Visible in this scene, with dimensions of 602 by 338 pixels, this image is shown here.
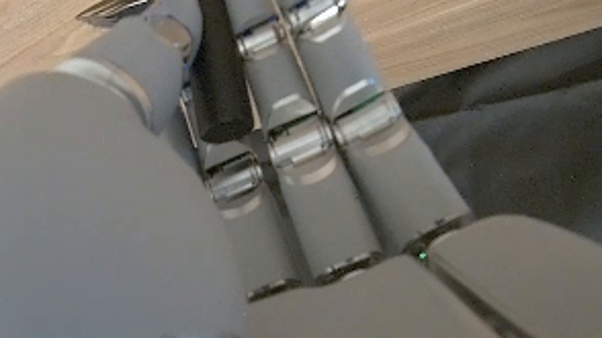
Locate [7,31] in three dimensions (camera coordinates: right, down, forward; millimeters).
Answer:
(-232, -100, 325)

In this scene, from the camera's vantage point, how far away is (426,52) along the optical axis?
21.16 inches

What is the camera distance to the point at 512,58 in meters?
0.597

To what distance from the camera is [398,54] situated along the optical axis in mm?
528

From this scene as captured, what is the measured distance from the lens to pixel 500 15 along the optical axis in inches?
19.21

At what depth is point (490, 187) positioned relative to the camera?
584 millimetres

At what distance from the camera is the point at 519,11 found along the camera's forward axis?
0.487 metres

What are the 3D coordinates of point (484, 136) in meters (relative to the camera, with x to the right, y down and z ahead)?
(0.207, -0.034, 0.595)

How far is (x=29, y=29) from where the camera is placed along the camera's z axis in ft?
1.091

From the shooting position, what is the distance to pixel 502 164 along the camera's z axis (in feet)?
1.910

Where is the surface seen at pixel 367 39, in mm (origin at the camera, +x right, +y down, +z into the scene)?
(60, -116, 478)

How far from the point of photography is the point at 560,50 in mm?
585
